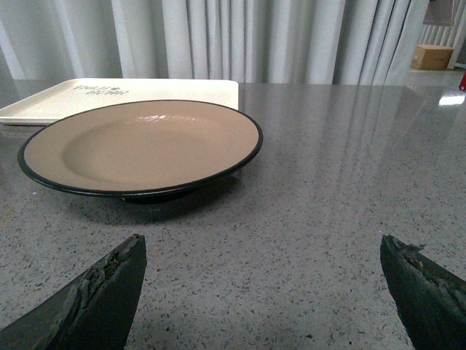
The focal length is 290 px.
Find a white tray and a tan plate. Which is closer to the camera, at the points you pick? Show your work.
White tray: pixel (75, 96), depth ≈ 57.2 cm
Tan plate: pixel (148, 147), depth ≈ 32.3 cm
Comparison: 32.3 < 57.2
Answer: tan plate
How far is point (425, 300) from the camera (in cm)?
7.9
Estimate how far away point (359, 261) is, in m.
0.209
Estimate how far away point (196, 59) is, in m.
0.678
